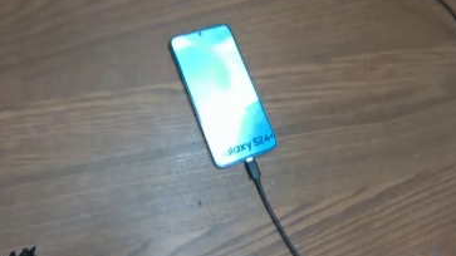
Tell me how wide the phone @ (226,106) is. Give it in mm.
74 millimetres.
how long is the phone @ (226,106) actually, not in the image
Give it in mm.
157 millimetres.
Give me the range from the camera to the phone @ (226,106). Give it in mm.
456 millimetres.
